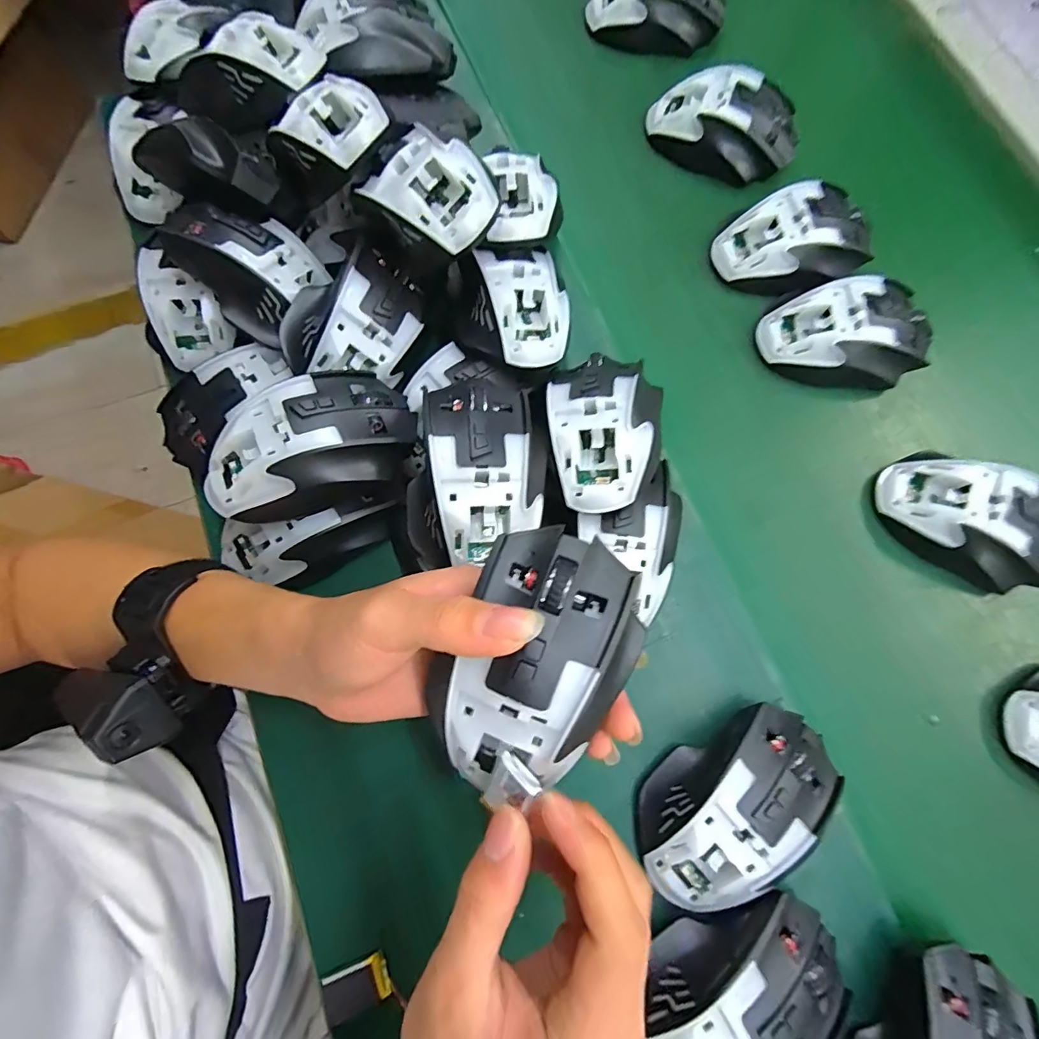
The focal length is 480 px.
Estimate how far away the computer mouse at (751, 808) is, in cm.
25.9
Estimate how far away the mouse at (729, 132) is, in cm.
37.9
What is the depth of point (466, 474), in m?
0.24
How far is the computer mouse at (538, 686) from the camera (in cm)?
19.0
